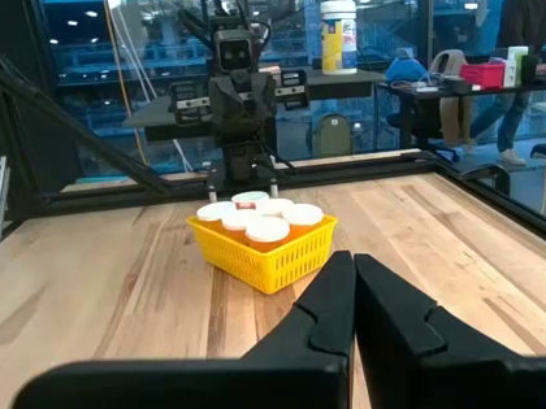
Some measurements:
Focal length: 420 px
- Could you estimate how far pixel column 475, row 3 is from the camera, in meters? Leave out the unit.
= 3.301
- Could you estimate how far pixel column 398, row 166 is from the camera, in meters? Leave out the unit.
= 0.784
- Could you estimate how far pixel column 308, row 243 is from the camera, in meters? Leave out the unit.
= 0.444
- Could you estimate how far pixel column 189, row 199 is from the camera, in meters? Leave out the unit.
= 0.753
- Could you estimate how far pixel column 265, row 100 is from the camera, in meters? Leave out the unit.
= 0.560
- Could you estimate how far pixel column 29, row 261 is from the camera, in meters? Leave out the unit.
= 0.587
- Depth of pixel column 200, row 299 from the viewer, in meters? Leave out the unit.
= 0.455
